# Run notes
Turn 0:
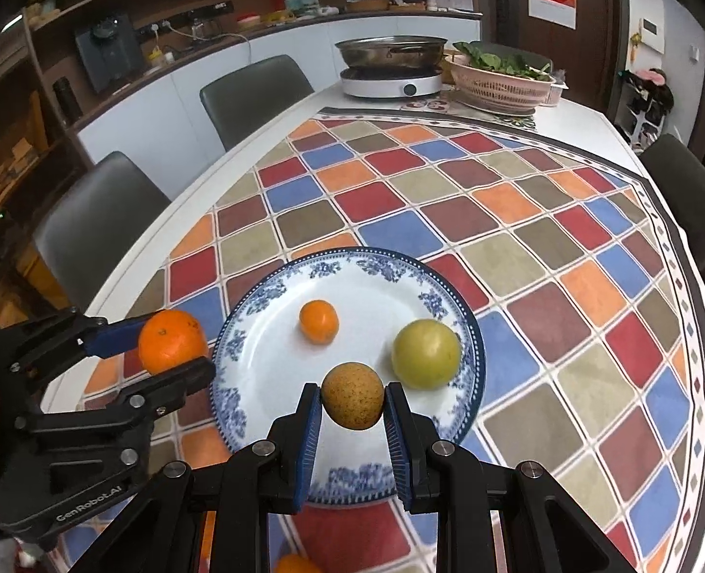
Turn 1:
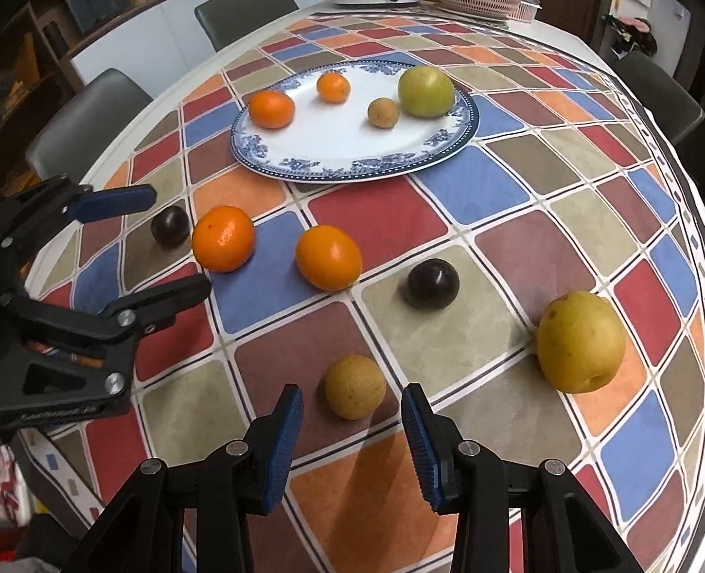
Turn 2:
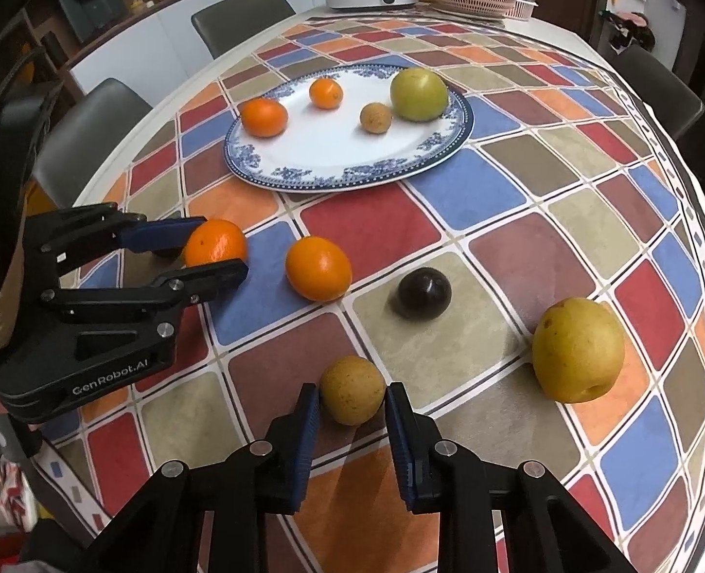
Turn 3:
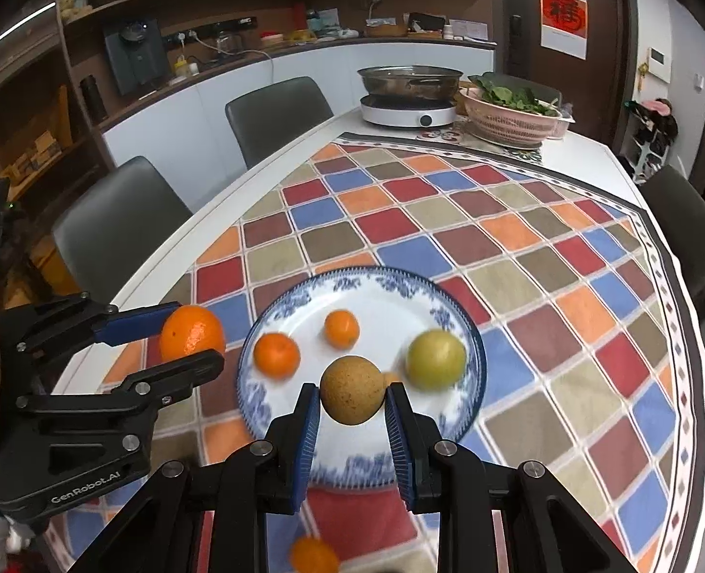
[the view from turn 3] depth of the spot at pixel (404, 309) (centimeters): 29
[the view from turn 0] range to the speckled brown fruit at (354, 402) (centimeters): 10
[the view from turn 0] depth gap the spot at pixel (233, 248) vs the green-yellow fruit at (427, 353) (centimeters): 15
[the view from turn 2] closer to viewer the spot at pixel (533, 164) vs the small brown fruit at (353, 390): small brown fruit at (353, 390)
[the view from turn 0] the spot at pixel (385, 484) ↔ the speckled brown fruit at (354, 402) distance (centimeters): 10
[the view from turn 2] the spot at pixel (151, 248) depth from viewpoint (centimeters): 15
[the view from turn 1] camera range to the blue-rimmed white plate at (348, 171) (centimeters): 19
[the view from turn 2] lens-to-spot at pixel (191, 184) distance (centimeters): 23
